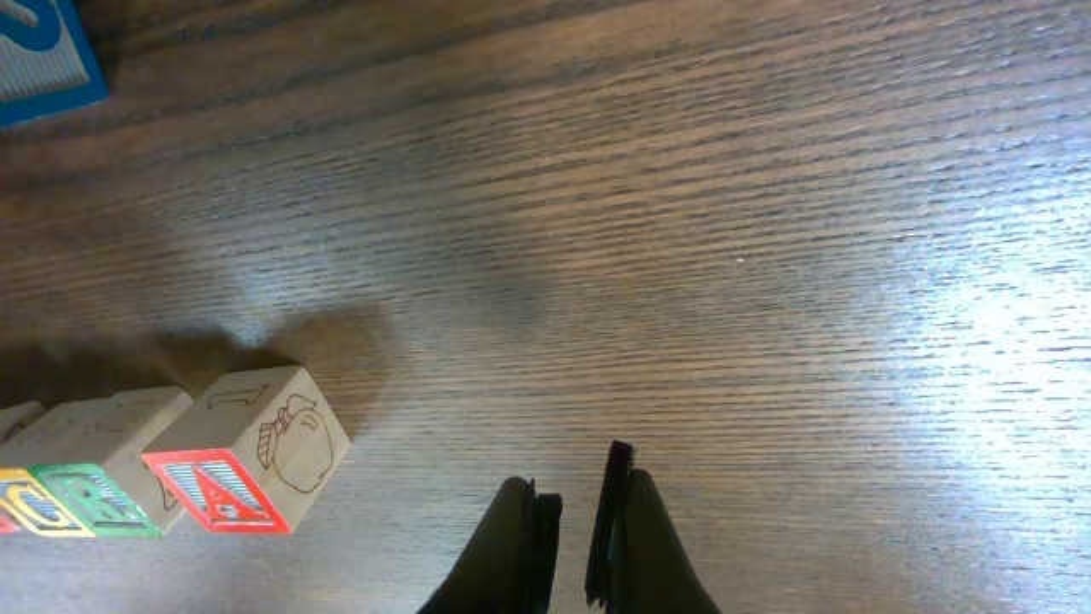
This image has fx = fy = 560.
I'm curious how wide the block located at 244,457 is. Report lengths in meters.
0.043 meters
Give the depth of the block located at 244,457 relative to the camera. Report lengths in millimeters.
126 millimeters
